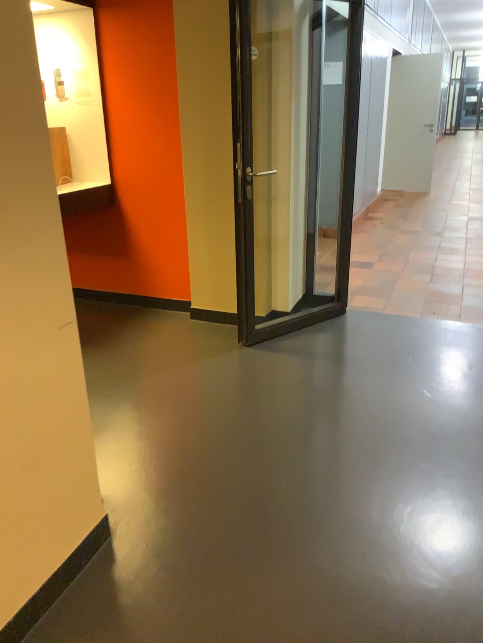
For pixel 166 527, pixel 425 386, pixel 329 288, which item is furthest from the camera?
pixel 329 288

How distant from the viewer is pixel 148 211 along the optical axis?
3.75 m

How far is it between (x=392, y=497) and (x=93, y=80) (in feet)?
10.3

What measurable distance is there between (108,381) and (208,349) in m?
0.67

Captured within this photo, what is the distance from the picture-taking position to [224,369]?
304 cm

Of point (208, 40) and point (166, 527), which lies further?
point (208, 40)

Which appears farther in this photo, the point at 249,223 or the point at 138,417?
the point at 249,223

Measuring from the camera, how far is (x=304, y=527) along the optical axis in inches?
73.4

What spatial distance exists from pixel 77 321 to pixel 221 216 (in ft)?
4.15

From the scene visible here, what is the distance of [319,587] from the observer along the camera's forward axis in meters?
1.63

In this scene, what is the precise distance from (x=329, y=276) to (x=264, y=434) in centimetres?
251

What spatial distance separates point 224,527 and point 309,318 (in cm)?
198

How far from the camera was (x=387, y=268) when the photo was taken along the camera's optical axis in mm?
4809

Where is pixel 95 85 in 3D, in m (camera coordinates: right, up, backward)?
(-0.97, 1.54, -3.58)

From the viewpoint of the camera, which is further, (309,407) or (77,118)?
(77,118)

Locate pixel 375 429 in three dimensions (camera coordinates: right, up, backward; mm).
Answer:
(614, -527, -2438)

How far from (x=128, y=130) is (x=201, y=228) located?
833mm

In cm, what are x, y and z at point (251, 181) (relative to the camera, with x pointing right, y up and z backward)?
(6, 76, -303)

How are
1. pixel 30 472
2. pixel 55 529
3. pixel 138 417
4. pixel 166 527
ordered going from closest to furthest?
pixel 30 472 < pixel 55 529 < pixel 166 527 < pixel 138 417

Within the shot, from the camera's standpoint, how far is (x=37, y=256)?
1.39 metres

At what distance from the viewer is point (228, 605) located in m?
1.58

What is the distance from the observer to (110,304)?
4.05 m

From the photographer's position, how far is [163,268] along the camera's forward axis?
3.88m
